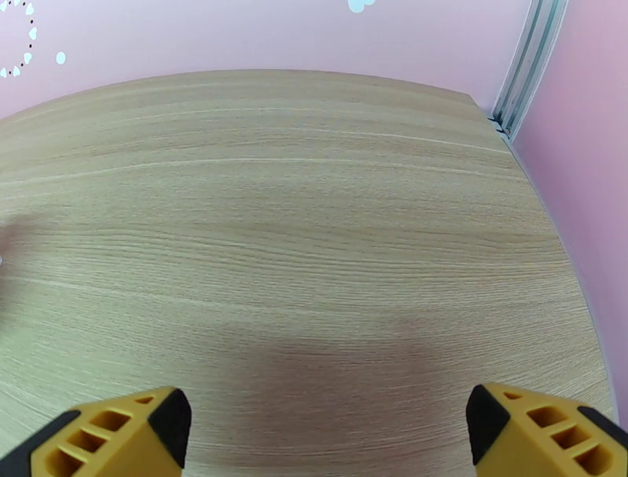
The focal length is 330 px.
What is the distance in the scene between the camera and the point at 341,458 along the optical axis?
135mm

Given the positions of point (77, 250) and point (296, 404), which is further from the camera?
point (77, 250)

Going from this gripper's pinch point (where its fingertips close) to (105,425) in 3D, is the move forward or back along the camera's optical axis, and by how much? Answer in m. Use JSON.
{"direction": "back", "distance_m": 0.026}

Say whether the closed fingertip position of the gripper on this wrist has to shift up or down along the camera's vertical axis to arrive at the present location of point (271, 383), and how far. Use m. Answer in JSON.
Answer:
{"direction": "down", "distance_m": 0.020}

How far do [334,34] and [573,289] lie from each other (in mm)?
378

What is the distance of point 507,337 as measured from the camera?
0.182m

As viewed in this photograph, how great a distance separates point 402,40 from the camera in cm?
34.6

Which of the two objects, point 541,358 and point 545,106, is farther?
point 545,106

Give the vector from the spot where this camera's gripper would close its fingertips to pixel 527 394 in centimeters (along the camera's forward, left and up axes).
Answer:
(-1.6, -5.7, 0.6)

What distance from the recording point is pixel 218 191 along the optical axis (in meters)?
0.232

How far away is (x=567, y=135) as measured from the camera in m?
0.301

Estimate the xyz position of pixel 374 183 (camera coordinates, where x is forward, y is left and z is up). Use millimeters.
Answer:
(253, -39, 49)

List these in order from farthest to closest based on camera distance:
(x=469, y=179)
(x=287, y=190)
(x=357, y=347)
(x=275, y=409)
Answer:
1. (x=469, y=179)
2. (x=287, y=190)
3. (x=357, y=347)
4. (x=275, y=409)

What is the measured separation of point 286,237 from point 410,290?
85mm

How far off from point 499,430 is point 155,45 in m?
0.487

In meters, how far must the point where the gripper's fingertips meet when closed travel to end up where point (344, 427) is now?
0.069

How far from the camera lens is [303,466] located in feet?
0.428

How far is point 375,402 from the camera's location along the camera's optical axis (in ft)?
0.506

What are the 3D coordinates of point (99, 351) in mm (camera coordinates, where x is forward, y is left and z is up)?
(149, 131, -61)

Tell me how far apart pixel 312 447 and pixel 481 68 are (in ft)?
1.551

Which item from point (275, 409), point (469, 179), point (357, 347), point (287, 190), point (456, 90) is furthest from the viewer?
point (456, 90)

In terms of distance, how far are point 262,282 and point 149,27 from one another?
37.5 centimetres

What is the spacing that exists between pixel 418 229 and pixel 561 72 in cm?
32.7

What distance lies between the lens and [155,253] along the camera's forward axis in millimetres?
194

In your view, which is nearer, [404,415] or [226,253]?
[404,415]

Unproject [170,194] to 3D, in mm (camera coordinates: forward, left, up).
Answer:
(226, 115, 39)

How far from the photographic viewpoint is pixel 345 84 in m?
0.359
